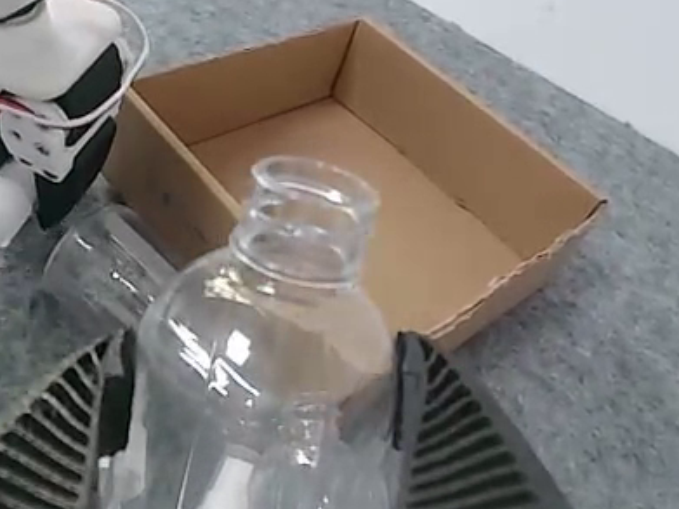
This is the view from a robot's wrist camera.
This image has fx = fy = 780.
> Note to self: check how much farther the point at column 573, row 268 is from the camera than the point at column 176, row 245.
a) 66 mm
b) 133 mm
a) 66 mm
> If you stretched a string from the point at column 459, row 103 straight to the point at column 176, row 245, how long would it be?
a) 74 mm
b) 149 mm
b) 149 mm
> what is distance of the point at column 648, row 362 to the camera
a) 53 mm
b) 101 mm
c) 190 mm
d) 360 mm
d) 360 mm
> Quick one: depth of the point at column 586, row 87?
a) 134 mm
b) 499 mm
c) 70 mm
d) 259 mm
b) 499 mm
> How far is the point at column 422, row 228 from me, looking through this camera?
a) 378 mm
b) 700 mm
a) 378 mm
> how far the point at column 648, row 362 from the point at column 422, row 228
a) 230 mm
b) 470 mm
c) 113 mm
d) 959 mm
c) 113 mm
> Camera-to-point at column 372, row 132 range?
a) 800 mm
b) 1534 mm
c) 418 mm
c) 418 mm
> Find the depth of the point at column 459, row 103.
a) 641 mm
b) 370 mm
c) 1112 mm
b) 370 mm
